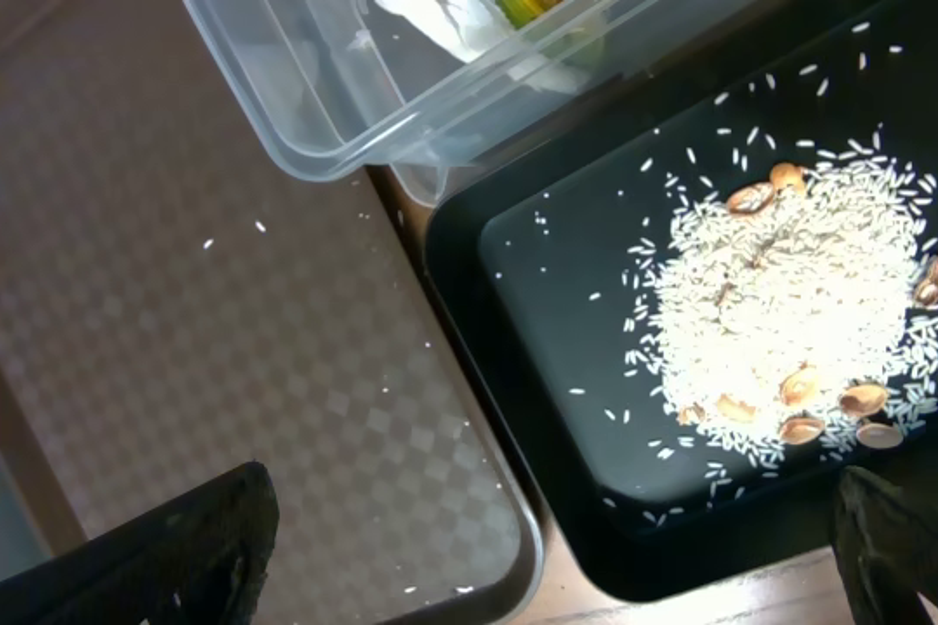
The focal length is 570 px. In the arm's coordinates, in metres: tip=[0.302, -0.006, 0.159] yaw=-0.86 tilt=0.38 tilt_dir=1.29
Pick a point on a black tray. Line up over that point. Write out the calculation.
Black tray: pixel (568, 348)
Going straight down, the gripper lands at: (625, 347)
Offset right in the image ≈ -0.025 m
Offset up in the image ≈ -0.002 m
Image right, in the arm's axes = (cos(yaw), sin(yaw)) = (cos(-0.86), sin(-0.86)) = (0.652, -0.758)
Image up, in the arm's axes = (-sin(yaw), cos(yaw)) = (0.758, 0.652)
Move = offset right * image right + offset up * image up = -0.025 * (0.652, -0.758) + (-0.002) * (0.758, 0.652) = (-0.018, 0.018) m
Target = tip + move = (0.302, -0.006) + (-0.018, 0.018) = (0.284, 0.012) m
Length of the move = sqrt((-0.018)^2 + 0.018^2) = 0.025 m
Lined up already (within 0.02 m)? 0.025 >= 0.02, so no
